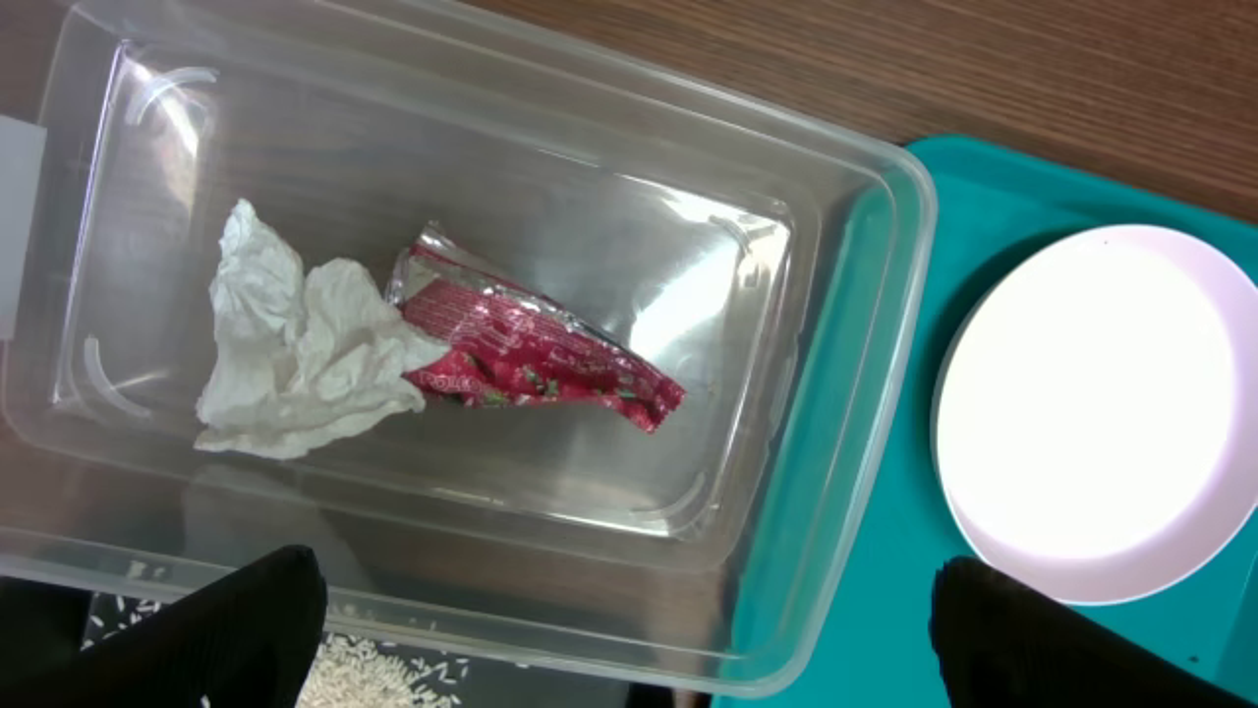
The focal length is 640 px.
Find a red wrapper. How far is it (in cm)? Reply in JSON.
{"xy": [541, 354], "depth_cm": 25.9}
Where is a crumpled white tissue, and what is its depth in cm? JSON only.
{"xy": [297, 354], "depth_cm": 24.5}
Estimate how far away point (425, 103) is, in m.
0.272
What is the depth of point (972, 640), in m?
0.086
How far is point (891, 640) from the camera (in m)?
0.329
